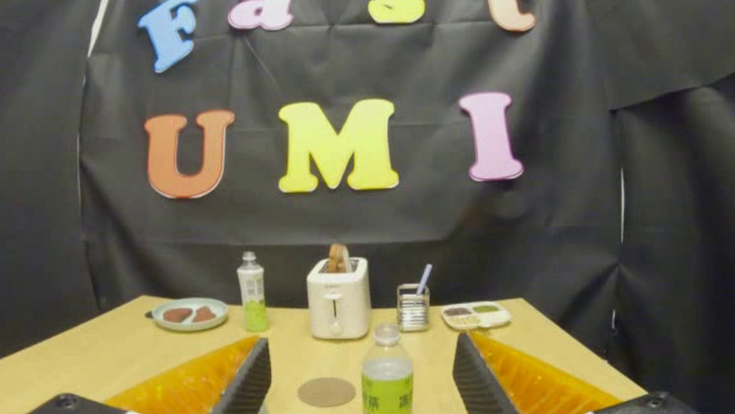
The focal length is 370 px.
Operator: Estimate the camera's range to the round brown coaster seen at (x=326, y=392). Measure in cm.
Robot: 52.4 centimeters from the camera.
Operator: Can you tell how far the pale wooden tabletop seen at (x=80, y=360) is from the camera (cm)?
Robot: Estimated at 49.3 centimeters.
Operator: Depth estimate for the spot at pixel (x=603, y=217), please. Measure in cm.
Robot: 97.8 centimeters.
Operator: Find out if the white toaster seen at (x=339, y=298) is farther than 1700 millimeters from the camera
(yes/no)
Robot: No.
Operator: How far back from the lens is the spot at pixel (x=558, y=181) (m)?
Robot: It's roughly 1.016 meters from the lens.
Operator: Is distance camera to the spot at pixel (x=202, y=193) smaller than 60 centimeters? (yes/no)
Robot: No.
